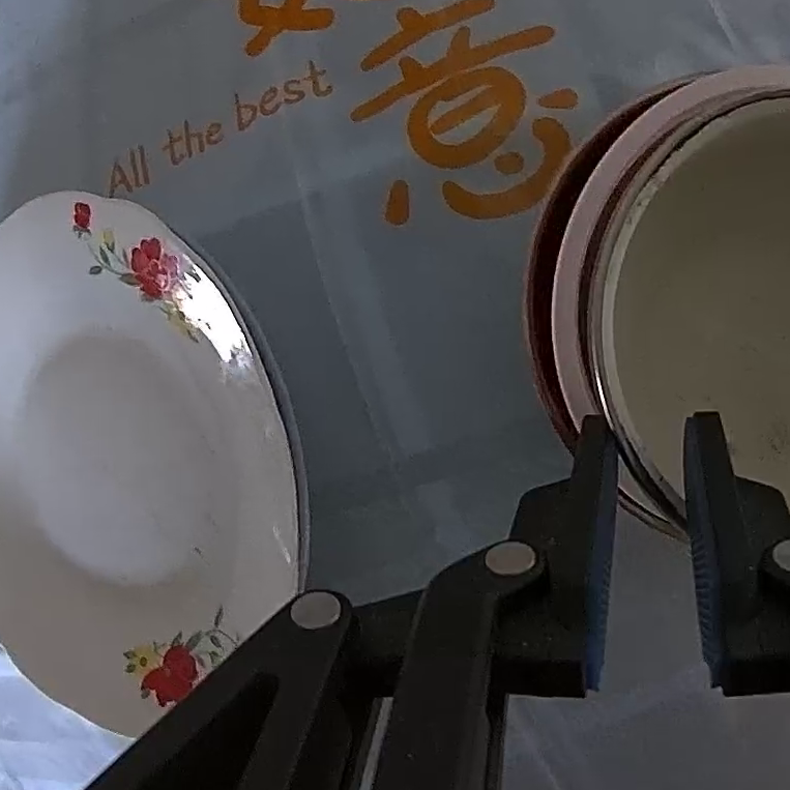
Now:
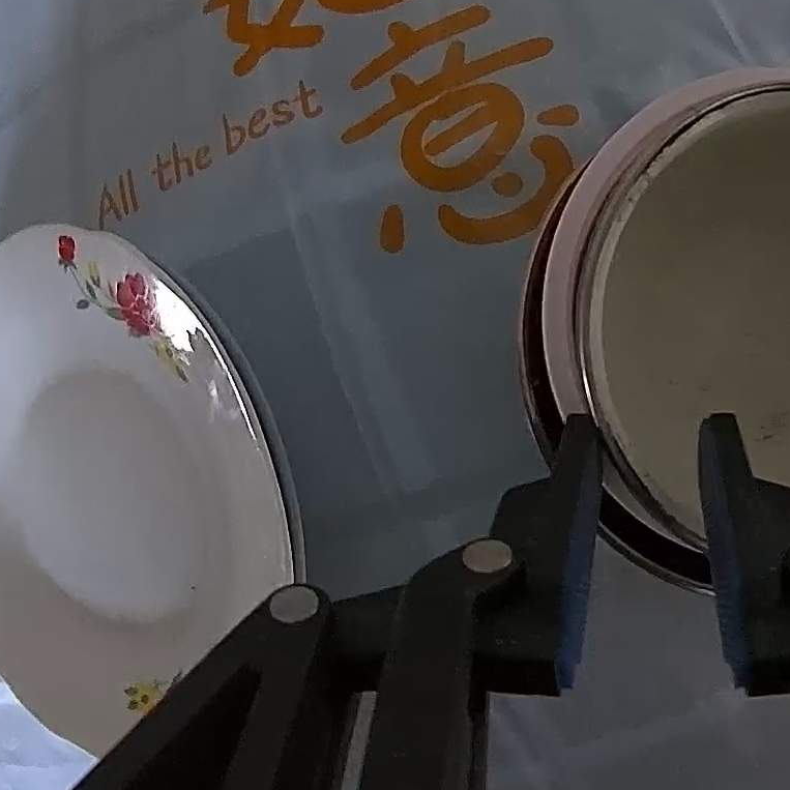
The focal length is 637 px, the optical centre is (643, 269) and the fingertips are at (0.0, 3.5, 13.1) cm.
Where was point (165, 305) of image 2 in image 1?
[180, 270]
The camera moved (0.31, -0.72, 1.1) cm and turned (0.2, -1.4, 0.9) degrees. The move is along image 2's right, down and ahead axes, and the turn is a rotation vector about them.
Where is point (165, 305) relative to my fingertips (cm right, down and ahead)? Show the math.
Same point in image 1: (180, 270)
Lens distortion: too large to triangulate
Estimated depth ≈ 13.8 cm
Right of the camera ≈ -13.1 cm
Down from the camera ≈ 1.0 cm
From the fingertips = (right, down, depth) − fingertips = (-13.1, 1.0, 13.8) − (0.0, 3.5, 13.1) = (-13.1, -2.5, 0.7) cm
If I closed now, would that point be between the fingertips? no
